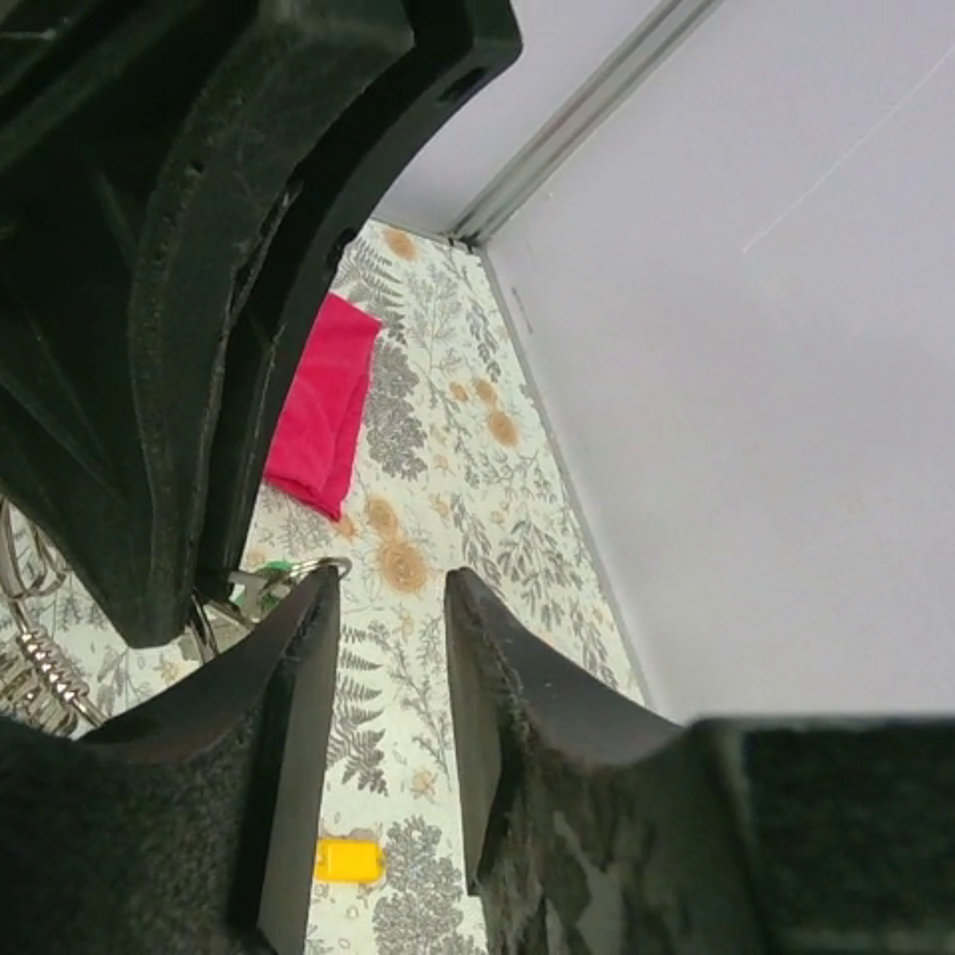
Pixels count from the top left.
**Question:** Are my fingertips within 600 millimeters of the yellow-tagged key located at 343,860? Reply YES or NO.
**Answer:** YES.

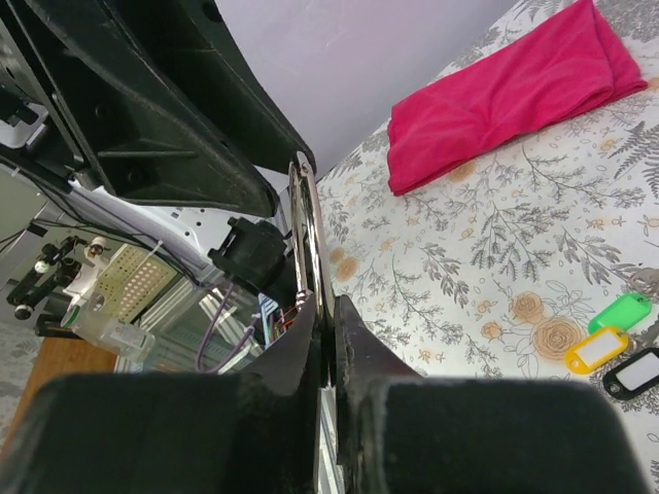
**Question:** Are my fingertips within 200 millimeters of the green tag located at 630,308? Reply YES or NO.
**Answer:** NO.

